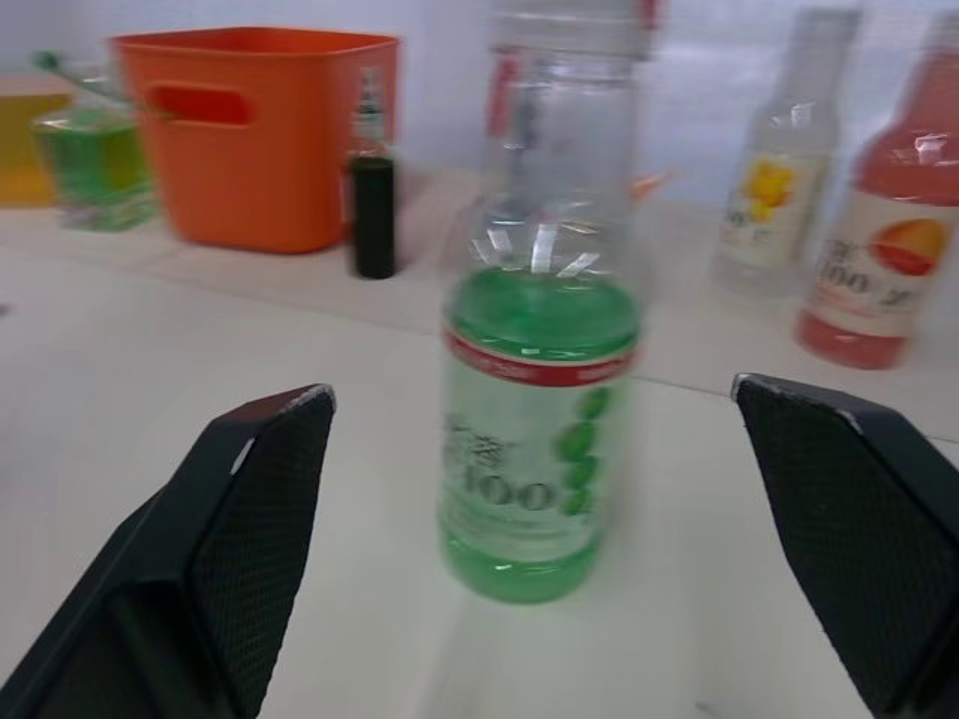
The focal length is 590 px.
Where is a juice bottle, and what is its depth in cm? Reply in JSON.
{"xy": [541, 333], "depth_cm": 16.2}
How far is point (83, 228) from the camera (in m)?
0.51
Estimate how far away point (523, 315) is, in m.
0.17
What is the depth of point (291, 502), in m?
0.08
